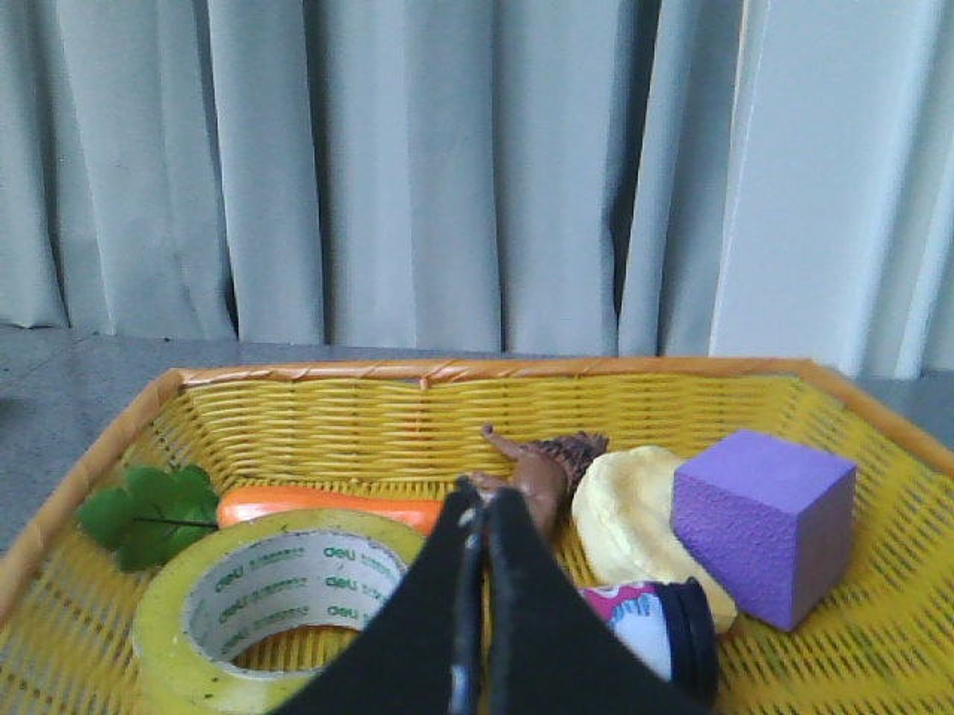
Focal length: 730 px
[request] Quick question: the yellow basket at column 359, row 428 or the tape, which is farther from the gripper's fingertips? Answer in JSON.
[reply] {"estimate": "yellow basket"}
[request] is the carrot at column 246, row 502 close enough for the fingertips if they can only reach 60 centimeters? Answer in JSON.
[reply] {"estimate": true}
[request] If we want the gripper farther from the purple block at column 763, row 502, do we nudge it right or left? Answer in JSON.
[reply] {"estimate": "left"}
